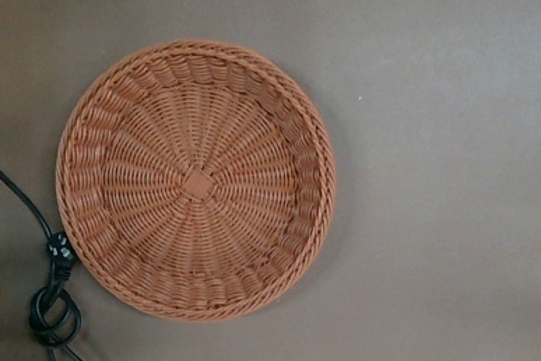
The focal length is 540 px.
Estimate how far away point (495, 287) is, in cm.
64.3
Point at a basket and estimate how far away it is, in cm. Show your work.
Location: (196, 160)
Edges: (195, 41), (195, 321)
Apparent size = 321 - 41 = 280 px
Actual size ≈ 28.8 cm
Distance from the camera = focal length · actual size / apparent size = 540 · 28.8 / 280 = 55.5 cm
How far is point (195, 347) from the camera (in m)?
0.662
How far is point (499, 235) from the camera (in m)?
0.630
